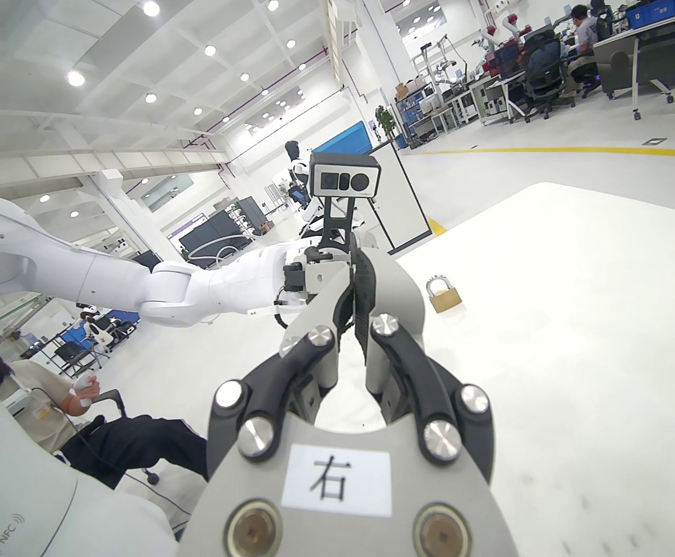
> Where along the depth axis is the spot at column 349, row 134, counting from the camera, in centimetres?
197 centimetres, roughly.
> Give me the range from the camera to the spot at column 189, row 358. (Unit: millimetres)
Somewhere near 3075 millimetres.
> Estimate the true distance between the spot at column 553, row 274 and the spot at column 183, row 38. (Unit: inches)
Approximately 202 inches.
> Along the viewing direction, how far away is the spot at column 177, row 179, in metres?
I'd estimate 6.05 metres.
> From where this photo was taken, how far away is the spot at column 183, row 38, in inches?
It's about 129 inches away.
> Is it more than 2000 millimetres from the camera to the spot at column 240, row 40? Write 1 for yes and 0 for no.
1
